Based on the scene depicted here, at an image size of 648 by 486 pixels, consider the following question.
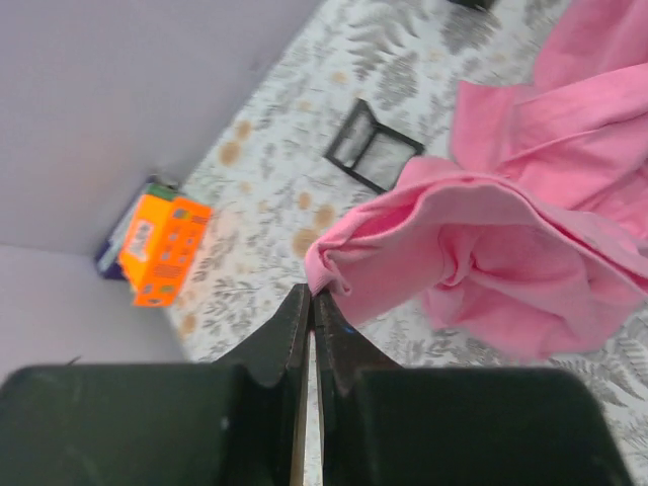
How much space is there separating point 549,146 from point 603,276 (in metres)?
0.108

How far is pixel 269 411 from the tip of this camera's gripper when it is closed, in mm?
103

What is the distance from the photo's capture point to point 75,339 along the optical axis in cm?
52.0

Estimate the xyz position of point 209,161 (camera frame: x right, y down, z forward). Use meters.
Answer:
(-0.165, -0.132, 0.613)

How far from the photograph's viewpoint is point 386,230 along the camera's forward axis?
15.5 centimetres

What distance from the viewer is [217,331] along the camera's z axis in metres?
0.547

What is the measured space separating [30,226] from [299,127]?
0.407m

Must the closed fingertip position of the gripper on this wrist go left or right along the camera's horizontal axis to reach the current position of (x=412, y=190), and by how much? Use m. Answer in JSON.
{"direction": "right", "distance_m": 0.037}

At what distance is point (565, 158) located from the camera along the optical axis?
1.001 feet

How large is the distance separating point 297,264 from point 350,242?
0.351m

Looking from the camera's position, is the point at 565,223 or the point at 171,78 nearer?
the point at 565,223

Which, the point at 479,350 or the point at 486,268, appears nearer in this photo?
the point at 486,268

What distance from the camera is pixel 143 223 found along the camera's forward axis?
55.2 centimetres

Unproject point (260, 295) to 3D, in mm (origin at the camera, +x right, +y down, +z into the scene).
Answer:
(-72, 63, 518)

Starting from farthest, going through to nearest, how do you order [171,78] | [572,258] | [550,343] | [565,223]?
[171,78] → [550,343] → [572,258] → [565,223]

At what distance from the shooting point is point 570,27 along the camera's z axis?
34.2 centimetres

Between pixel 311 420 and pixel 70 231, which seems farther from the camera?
pixel 70 231

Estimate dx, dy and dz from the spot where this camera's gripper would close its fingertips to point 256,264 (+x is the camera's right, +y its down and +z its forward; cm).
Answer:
(-7.8, 0.6, 38.1)

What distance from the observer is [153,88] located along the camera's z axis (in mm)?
525

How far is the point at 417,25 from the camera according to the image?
46.5 centimetres

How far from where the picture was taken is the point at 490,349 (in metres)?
0.369

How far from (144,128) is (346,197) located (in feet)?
1.015

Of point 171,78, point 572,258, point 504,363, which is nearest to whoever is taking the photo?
point 572,258

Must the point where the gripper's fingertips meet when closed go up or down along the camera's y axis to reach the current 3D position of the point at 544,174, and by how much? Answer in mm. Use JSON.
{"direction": "up", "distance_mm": 76}

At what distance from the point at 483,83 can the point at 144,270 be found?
1.545 ft

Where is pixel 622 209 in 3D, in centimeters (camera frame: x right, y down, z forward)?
(23.5, -2.9, 30.1)

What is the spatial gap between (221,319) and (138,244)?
0.509ft
